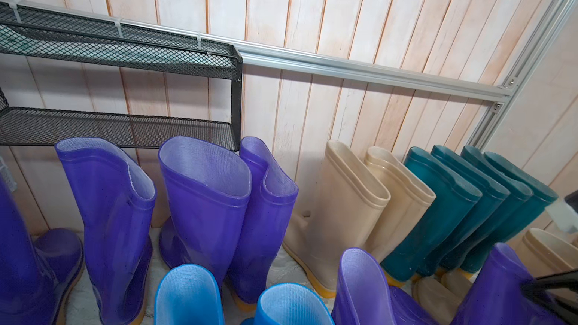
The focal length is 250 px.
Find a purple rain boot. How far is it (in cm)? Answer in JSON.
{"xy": [112, 188], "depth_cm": 33.3}
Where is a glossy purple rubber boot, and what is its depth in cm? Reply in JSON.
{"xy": [274, 190], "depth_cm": 31.4}
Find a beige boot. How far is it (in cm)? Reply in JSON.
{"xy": [352, 196], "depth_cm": 38.4}
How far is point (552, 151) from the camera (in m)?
0.613
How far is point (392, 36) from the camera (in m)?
0.528
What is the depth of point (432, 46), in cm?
56.6
